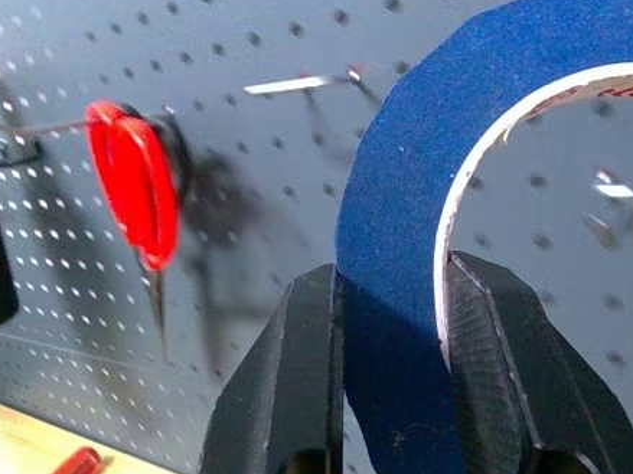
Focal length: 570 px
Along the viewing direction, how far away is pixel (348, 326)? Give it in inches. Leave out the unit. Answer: 3.7
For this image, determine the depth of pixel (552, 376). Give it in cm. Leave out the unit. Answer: 6.6
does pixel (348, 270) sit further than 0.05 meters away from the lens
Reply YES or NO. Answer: YES.
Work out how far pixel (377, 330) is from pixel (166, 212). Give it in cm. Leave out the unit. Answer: 22.2
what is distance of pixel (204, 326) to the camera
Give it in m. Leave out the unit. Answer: 0.375
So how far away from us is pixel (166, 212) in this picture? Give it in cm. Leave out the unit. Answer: 29.6
